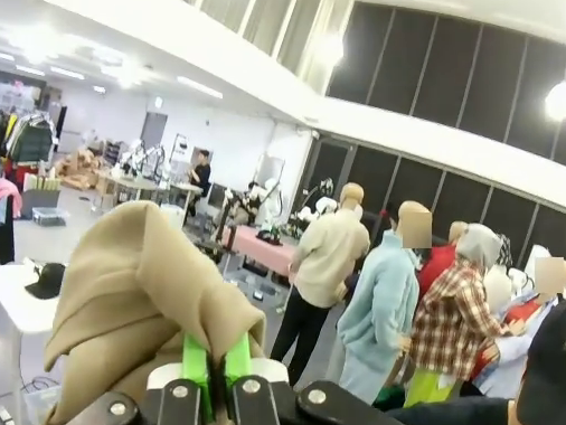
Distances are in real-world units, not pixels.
how far between the spot at (341,279) and the spot at (564,148)
Answer:
Approximately 3.57 meters.
Estimate the camera's range to the spot at (82,225).
Answer:
Approximately 5.13 meters.
Please tell me whether the spot at (341,279) or the spot at (564,148) is farther from the camera.
Answer:
The spot at (564,148).
